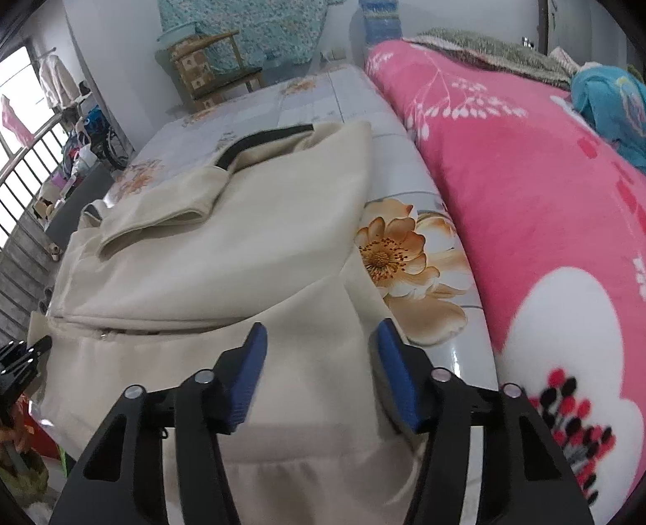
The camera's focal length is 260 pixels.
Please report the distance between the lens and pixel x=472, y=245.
About 159 millimetres
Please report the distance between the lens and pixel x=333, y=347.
About 124 millimetres
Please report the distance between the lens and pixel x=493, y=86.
About 274 millimetres
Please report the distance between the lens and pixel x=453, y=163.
About 200 millimetres
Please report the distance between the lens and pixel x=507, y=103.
About 232 millimetres
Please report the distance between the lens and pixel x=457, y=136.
About 209 millimetres
